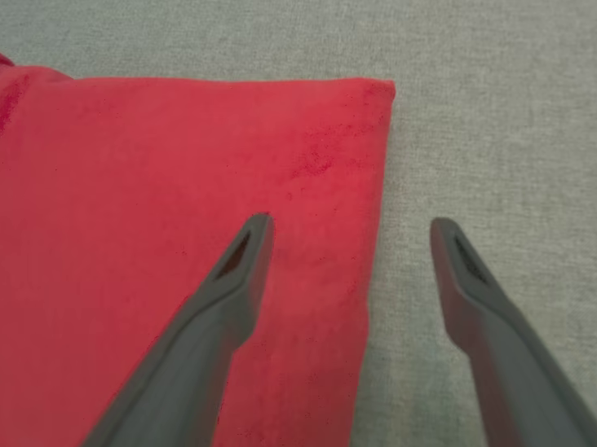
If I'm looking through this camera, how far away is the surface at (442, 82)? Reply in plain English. 170 millimetres, roughly.
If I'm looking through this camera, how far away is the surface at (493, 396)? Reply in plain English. 66 millimetres, roughly.
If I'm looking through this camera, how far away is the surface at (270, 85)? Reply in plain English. 168 millimetres, roughly.
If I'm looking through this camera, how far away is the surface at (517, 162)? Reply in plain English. 151 millimetres, roughly.
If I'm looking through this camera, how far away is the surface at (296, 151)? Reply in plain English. 154 millimetres, roughly.
